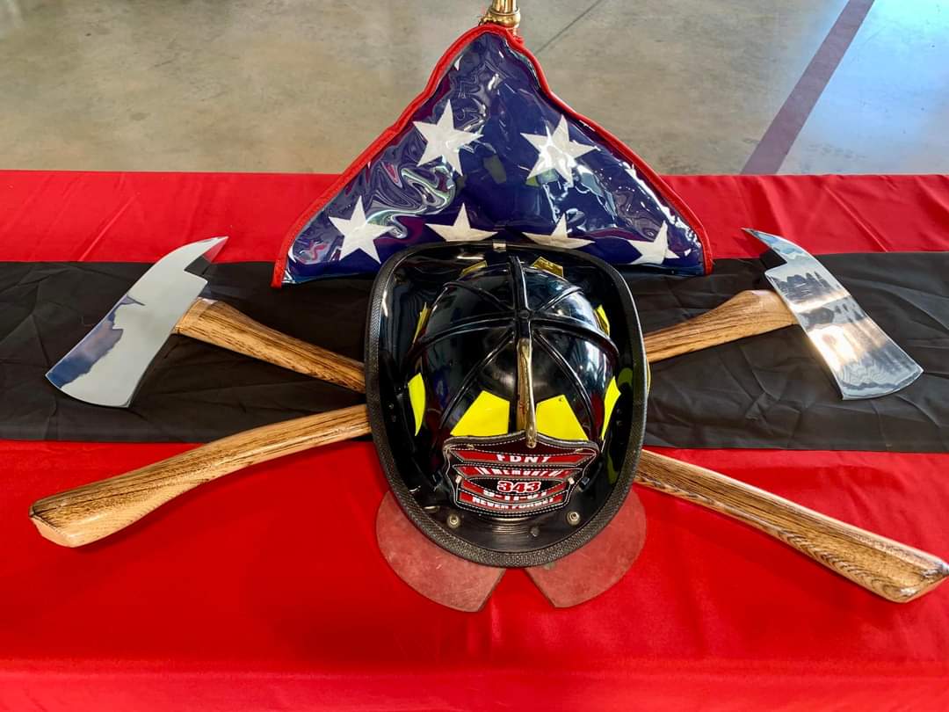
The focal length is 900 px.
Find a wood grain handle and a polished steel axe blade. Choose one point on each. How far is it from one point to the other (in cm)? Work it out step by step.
Wood grain handle: at (183, 476), depth ≈ 98.7 cm
Polished steel axe blade: at (134, 330), depth ≈ 113.3 cm
Gap across the image ≈ 19.7 cm
Depth gap = 113.3 - 98.7 = 14.6 cm
Total distance = sqrt(gap across the image^2 + depth gap^2) = sqrt(19.7^2 + 14.6^2) = 24.5 cm
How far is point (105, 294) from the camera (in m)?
1.242
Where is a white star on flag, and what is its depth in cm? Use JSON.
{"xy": [444, 140], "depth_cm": 114.8}
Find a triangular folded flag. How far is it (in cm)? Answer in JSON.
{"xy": [494, 179], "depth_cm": 115.7}
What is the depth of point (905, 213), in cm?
142.9
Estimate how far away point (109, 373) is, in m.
1.113
